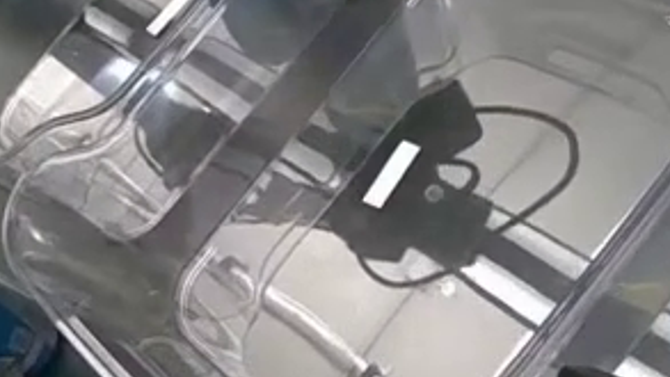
(1) I'm checking: point (385, 26) further than 20 centimetres from the camera? Write 1 for yes and 0 for no.
Solution: 1
(2) I'm checking: point (479, 101) further than 20 centimetres from the camera? Write 1 for yes and 0 for no.
Solution: 1
(3) I'm checking: point (481, 161) further than 17 centimetres from the camera? Write 1 for yes and 0 for no.
Solution: 1
(4) I'm checking: point (545, 327) further than 30 centimetres from the camera? Write 1 for yes and 0 for no.
Solution: 0
(5) I'm checking: point (206, 309) further than 20 centimetres from the camera? Write 1 for yes and 0 for no.
Solution: 1
(6) I'm checking: point (330, 154) further than 20 centimetres from the camera? Write 1 for yes and 0 for no.
Solution: 1
